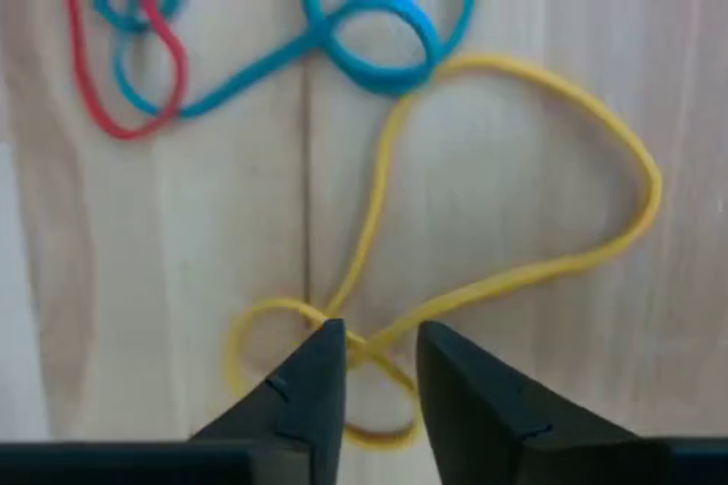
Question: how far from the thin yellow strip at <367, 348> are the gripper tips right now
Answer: 0.6 centimeters.

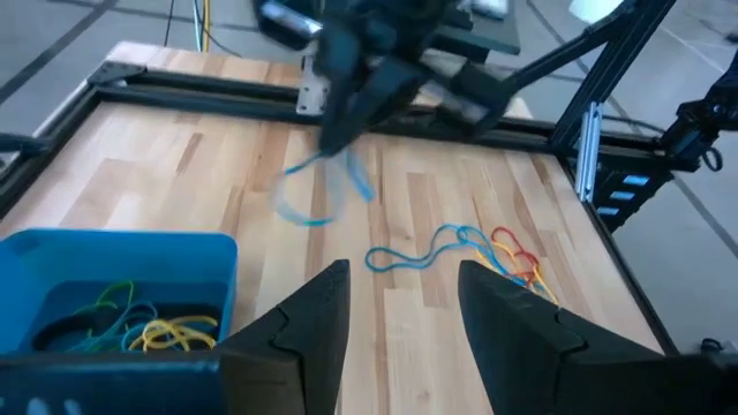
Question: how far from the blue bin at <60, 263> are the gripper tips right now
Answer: 37.7 centimeters.

